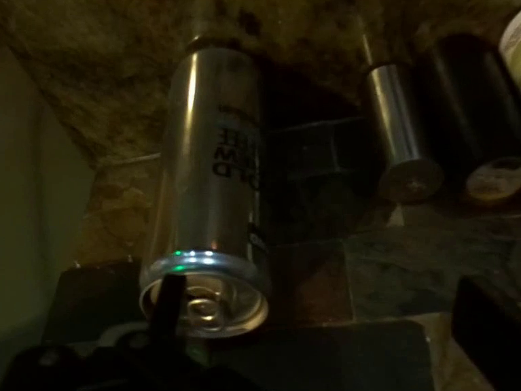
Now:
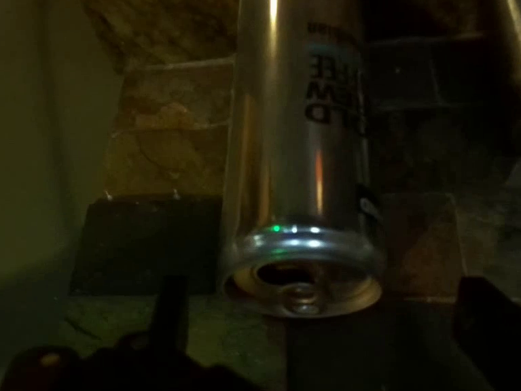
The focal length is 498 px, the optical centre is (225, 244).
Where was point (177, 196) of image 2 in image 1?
[130, 260]
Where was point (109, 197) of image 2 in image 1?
[78, 265]
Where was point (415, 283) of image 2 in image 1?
[312, 311]
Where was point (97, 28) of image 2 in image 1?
[70, 136]
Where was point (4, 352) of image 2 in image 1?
out of view
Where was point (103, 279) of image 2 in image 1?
[67, 329]
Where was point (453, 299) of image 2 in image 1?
[341, 321]
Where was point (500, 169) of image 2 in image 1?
[381, 217]
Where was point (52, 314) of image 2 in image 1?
hidden
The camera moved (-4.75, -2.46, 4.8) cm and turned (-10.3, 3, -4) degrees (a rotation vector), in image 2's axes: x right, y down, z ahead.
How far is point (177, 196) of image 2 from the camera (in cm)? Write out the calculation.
Same point in image 1: (130, 260)
Lens distortion: small
Without the rotation = (130, 260) rotated by (10.3, -3, 4) degrees = (104, 162)
Parallax in x = 104 − 177 = -73 px
Pixels from centre = 104 − 225 = -121 px
Depth = (focal length × move right − pixels from centre × move ahead) / parallax = (498 × (-4.75) − (-121) × 4.8) / (-73) = (-2365.5 − (-580.8)) / (-73) = -1784.7 / (-73) = 24.4 cm
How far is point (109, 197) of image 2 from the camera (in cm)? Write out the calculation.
Same point in image 1: (78, 265)
Lens distortion: small
Without the rotation = (78, 265) rotated by (10.3, -3, 4) degrees = (49, 163)
Parallax in x = 49 − 109 = -60 px
Pixels from centre = 49 − 225 = -176 px
Depth = (focal length × move right − pixels from centre × move ahead) / parallax = (498 × (-4.75) − (-176) × 4.8) / (-60) = (-2365.5 − (-844.8)) / (-60) = -1520.7 / (-60) = 25.3 cm
